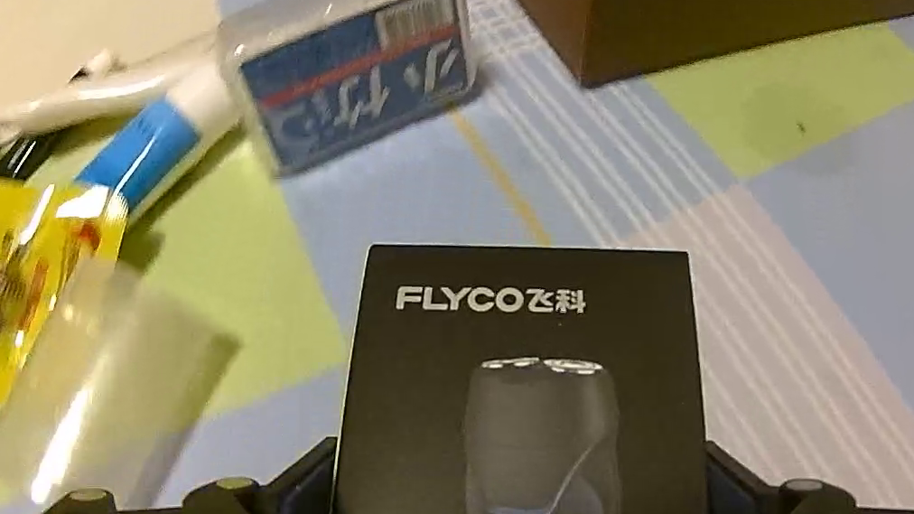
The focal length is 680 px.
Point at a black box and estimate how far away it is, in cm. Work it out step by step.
Pixel: (519, 452)
Edges: (340, 438), (703, 444)
Span in the image = sqrt((703 - 340)^2 + (444 - 438)^2) = 363 px
Actual span ≈ 7.2 cm
Distance = focal length * actual span / span in the image = 680 * 7.2 / 363 = 13.5 cm
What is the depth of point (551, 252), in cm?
15.0
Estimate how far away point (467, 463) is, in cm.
12.6
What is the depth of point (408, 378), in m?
0.135
